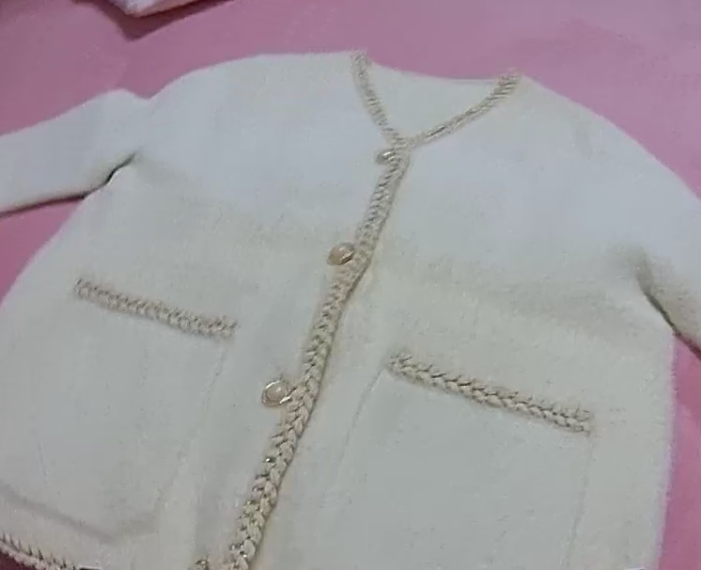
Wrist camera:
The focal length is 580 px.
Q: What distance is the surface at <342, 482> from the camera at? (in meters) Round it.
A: around 0.34 m
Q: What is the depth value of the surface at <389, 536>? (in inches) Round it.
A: around 12 in
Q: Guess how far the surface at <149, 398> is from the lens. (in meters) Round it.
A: around 0.39 m
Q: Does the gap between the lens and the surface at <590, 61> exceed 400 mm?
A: yep
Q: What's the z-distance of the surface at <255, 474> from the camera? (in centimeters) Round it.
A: around 34 cm
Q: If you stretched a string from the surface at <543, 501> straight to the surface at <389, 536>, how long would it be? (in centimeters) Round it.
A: around 10 cm
